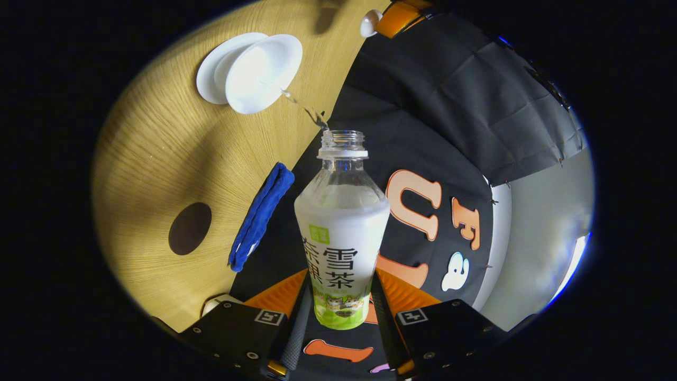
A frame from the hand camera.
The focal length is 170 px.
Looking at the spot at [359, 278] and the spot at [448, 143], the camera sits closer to the spot at [359, 278].
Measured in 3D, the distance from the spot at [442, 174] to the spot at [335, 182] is 0.68 m.
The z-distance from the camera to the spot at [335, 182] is 0.08 m.
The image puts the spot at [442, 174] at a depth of 0.60 m.
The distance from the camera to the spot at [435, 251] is 0.56 m.
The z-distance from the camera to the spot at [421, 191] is 0.59 m.
